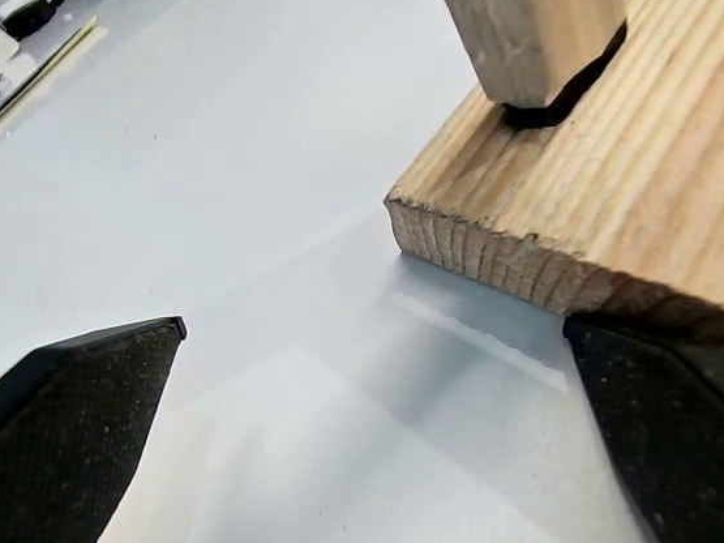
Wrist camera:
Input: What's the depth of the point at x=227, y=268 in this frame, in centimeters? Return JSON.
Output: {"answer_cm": 15.8}
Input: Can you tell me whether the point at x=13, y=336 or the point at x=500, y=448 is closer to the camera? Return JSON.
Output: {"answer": "point at x=500, y=448"}
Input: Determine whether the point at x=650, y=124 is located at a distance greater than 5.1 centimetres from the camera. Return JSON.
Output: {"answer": true}
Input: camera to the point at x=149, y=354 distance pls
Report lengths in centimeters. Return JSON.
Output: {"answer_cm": 8.3}
